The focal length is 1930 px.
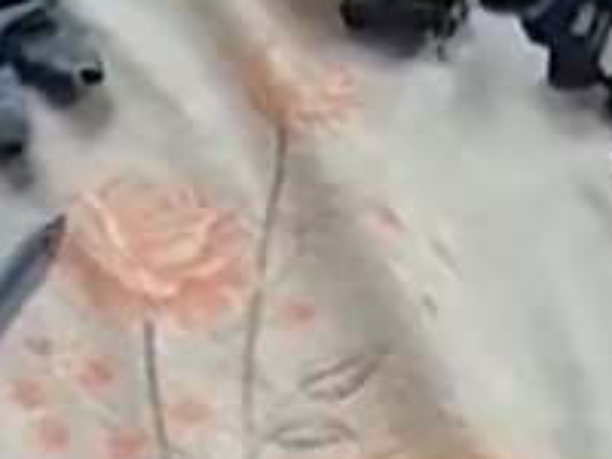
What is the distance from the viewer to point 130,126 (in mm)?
780

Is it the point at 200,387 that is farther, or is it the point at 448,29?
the point at 448,29

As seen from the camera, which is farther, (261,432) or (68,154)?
(68,154)

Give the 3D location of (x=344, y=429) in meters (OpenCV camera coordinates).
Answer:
(0.013, 0.069, 0.667)

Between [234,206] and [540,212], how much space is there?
0.386ft

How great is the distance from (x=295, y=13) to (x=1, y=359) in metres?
0.204

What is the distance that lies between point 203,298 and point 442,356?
0.319ft

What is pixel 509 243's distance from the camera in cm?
72.4

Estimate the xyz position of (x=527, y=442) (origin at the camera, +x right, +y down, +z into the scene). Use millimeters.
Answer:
(74, 71, 649)

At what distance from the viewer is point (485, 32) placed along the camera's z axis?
800 mm

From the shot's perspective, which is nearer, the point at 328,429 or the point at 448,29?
the point at 328,429

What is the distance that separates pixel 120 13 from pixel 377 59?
0.374 feet

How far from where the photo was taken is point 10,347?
0.707 m

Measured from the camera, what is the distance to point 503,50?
0.792 metres

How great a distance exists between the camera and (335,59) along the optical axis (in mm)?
797

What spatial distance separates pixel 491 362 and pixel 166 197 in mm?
152

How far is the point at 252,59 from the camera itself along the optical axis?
788 millimetres

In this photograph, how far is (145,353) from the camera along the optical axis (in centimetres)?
70.1

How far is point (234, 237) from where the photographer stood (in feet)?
2.420

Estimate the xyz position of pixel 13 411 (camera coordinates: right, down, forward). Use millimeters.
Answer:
(-103, 64, 686)

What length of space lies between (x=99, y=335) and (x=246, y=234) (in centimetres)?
7.0
